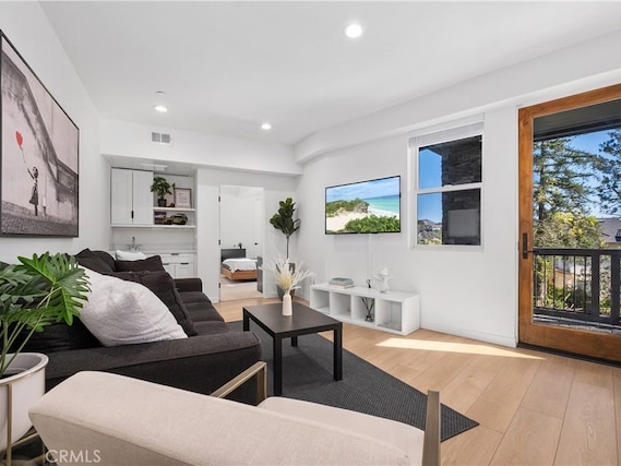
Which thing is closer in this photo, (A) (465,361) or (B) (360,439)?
(B) (360,439)

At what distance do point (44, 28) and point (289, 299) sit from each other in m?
2.61

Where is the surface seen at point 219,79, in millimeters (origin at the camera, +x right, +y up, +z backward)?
(-901, 1542, -3151)

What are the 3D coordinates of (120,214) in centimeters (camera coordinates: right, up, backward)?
(-289, 28, -486)

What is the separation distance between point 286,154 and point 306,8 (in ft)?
10.9

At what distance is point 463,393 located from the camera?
210cm

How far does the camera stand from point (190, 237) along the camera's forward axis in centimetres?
572

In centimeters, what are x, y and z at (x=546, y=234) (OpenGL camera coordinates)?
(222, -1, -285)

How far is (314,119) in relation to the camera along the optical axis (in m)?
4.27

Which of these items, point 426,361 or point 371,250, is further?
point 371,250

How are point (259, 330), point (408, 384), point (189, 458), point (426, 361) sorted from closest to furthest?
point (189, 458), point (408, 384), point (426, 361), point (259, 330)

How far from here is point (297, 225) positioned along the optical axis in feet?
18.6

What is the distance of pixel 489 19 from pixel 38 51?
10.3 ft

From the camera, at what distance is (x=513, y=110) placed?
2967mm

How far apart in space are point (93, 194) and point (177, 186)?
2030 mm

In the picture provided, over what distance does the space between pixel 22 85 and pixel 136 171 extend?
3.41m

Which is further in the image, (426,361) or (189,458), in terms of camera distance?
(426,361)

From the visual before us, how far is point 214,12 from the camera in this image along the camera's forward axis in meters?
2.20

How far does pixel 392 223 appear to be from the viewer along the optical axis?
3.90 metres

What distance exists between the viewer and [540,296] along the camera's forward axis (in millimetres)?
2892

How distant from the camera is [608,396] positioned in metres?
2.00

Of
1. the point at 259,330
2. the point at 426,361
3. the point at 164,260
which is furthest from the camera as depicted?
the point at 164,260

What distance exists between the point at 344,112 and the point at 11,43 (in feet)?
10.2
